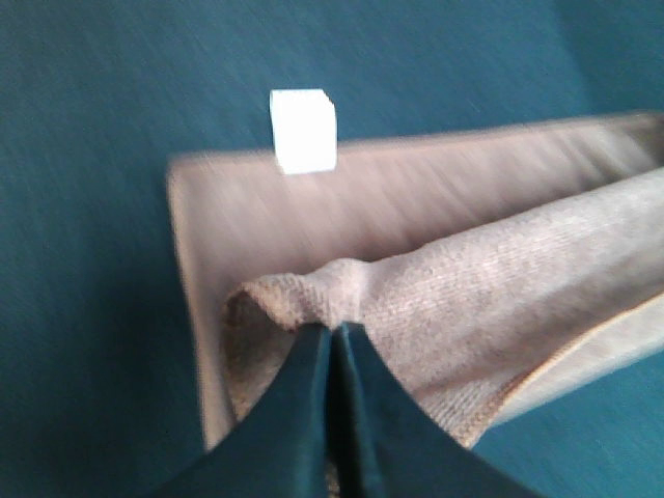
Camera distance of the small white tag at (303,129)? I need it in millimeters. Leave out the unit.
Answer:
259
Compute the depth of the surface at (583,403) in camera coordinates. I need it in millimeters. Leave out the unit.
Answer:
274
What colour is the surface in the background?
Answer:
The surface is dark teal blue.
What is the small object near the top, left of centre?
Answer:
A small white tag
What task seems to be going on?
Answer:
Folding a cloth
